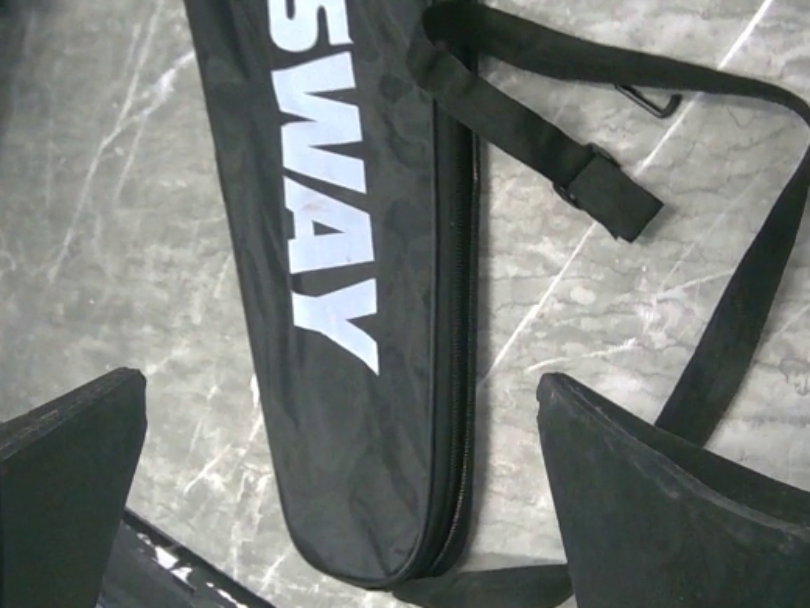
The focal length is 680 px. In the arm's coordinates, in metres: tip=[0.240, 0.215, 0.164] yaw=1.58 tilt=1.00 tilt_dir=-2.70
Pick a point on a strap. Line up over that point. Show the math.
Strap: pixel (464, 25)
Going straight down, the gripper lands at: (558, 343)
Offset right in the image ≈ -0.033 m
Offset up in the image ≈ 0.131 m
Image right, in the arm's axes = (cos(yaw), sin(yaw)) = (cos(1.58), sin(1.58)) = (-0.009, 1.000)
Image up, in the arm's axes = (-sin(yaw), cos(yaw)) = (-1.000, -0.009)
Move = offset right × image right + offset up × image up = -0.033 × (-0.009, 1.000) + 0.131 × (-1.000, -0.009) = (-0.131, -0.034) m
Goal = tip + move = (0.240, 0.215) + (-0.131, -0.034) = (0.109, 0.181) m
Length of the move = √((-0.131)² + (-0.034)²) = 0.135 m
Lined up before moving (within 0.02 m)? 0.135 ≥ 0.02, so no
